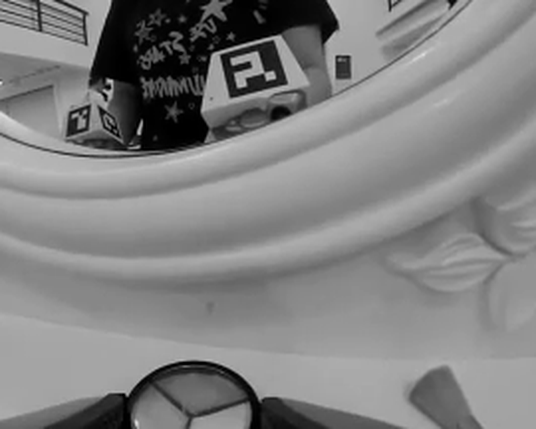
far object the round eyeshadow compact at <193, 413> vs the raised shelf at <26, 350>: The raised shelf.
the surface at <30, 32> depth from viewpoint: 297 centimetres.
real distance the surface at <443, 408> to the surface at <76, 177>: 17 centimetres.
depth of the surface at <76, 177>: 10 centimetres.
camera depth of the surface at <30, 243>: 11 centimetres.
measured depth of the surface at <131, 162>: 11 centimetres.
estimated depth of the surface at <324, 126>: 9 centimetres.
